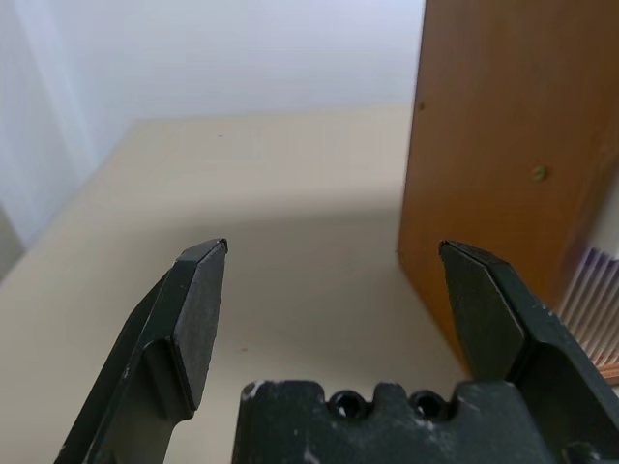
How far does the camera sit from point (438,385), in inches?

7.7 in.

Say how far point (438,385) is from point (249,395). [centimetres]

16.4 cm.

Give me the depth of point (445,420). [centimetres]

6.0 cm.

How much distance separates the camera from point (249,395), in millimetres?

61 mm.

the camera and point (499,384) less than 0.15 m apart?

Yes.

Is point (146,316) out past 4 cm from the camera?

Yes.

